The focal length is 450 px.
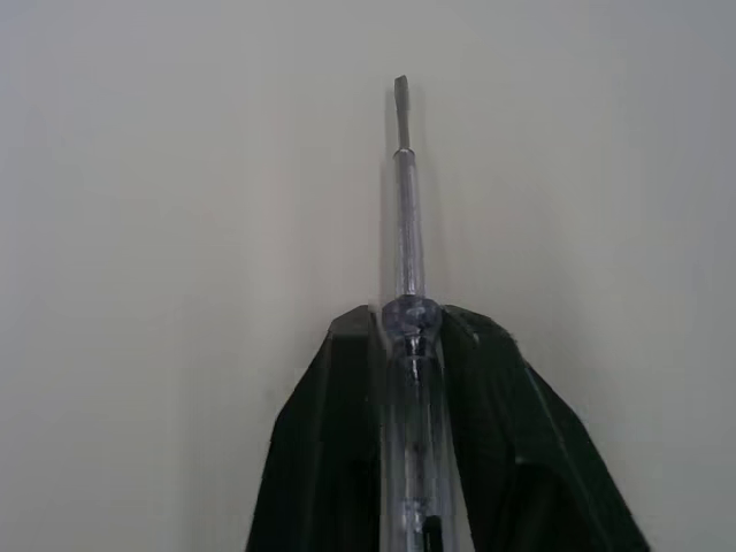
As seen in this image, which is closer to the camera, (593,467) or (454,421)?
(593,467)

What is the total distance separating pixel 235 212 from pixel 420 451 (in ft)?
0.220

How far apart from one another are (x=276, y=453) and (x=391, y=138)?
79 mm

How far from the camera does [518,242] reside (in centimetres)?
10.5

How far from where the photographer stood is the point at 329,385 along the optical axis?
7.0 centimetres

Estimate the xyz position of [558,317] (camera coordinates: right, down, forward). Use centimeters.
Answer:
(4.1, 0.9, 9.9)

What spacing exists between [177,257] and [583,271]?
93 mm

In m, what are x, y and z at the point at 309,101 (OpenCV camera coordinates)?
(-0.016, -0.045, 0.116)

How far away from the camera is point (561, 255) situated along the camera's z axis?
0.342 feet

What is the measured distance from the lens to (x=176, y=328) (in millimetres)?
98

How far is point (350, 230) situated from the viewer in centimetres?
10.6

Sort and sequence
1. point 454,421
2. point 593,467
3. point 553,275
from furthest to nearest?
point 553,275, point 454,421, point 593,467

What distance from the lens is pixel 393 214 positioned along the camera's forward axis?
0.351 ft

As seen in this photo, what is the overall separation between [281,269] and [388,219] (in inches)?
1.08

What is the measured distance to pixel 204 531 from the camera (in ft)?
0.279

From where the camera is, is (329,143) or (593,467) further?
(329,143)

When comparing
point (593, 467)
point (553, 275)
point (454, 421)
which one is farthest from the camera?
point (553, 275)

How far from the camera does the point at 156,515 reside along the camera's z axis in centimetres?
8.6

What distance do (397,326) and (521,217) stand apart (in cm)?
4.1

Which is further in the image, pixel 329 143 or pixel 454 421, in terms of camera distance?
pixel 329 143

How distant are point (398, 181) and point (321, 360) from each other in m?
0.051

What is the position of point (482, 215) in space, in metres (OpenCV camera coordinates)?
(0.026, -0.014, 0.107)

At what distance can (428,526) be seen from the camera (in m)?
0.081
